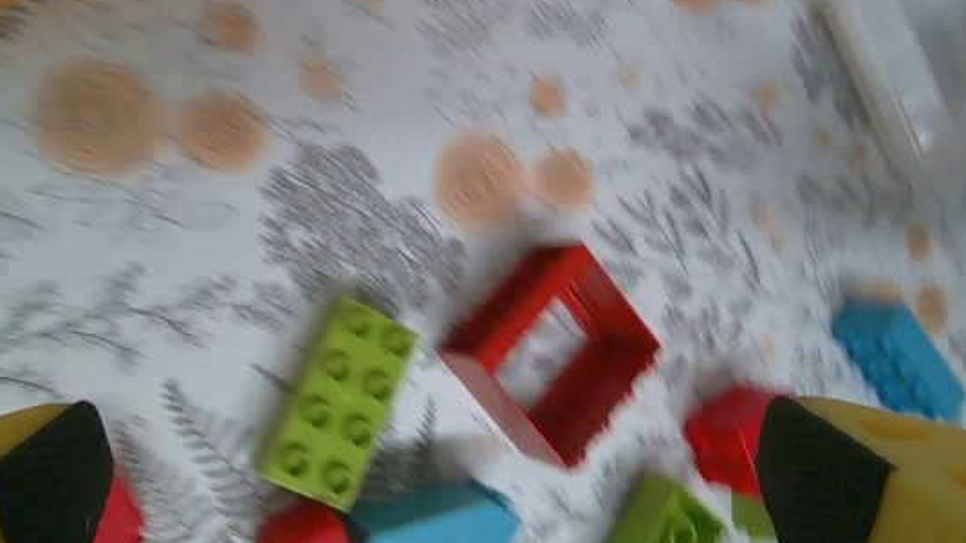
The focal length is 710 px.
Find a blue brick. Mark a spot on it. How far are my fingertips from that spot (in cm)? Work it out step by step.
Where the fingertips would meet: pixel (433, 433), depth ~ 9.4 cm
Blue brick: pixel (880, 336), depth ~ 34.2 cm
Forward = object depth - fingertip depth = 34.2 - 9.4 = 24.8 cm
Right of the fingertips ~ 22.4 cm
Down from the fingertips ~ 4.4 cm
Total distance = sqrt(forward**2 + right**2 + down**2) = sqrt(24.8**2 + 22.4**2 + 4.4**2) = 33.7 cm
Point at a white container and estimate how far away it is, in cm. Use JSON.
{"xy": [928, 89], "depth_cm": 36.0}
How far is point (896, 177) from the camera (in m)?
0.41
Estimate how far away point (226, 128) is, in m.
0.25
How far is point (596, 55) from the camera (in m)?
0.33
